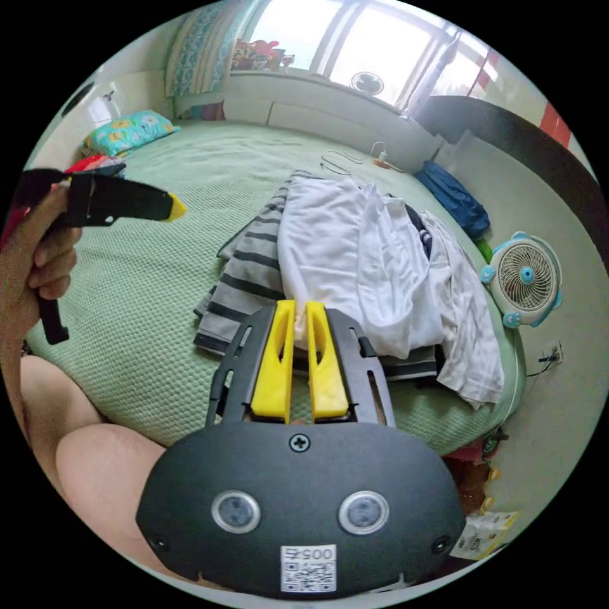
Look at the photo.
How far from the camera would you say pixel (171, 369) is?
Approximately 5.3 inches.
What's the camera depth reading for pixel (157, 330)?
Approximately 5.8 inches.
Need the farther of pixel (422, 359) and pixel (339, 391) from the camera.
Pixel (422, 359).
In this picture, how far from the camera is pixel (336, 283)?
Approximately 6.5 inches.
